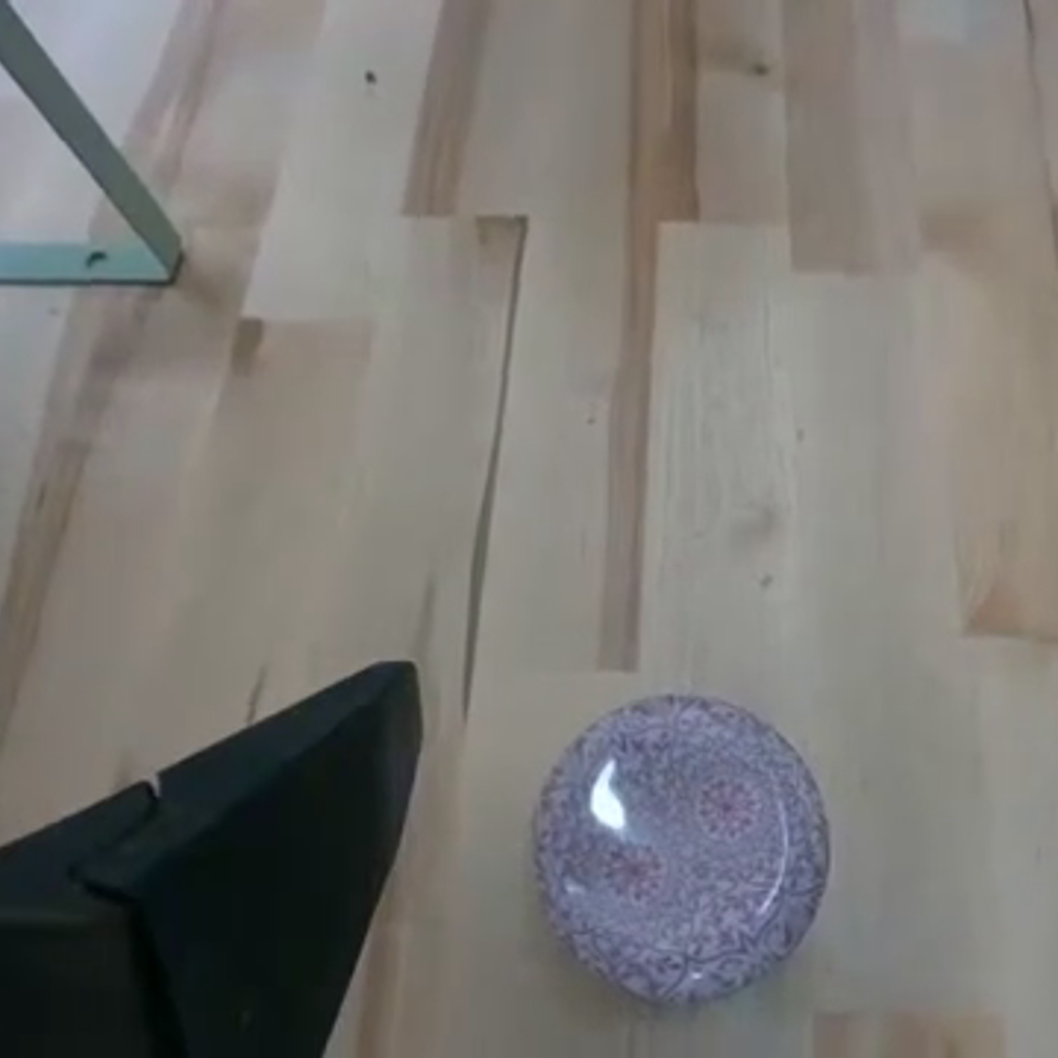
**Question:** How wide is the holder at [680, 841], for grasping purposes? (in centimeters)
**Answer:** Around 5.9 centimeters

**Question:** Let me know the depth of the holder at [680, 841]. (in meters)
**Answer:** Around 0.194 meters

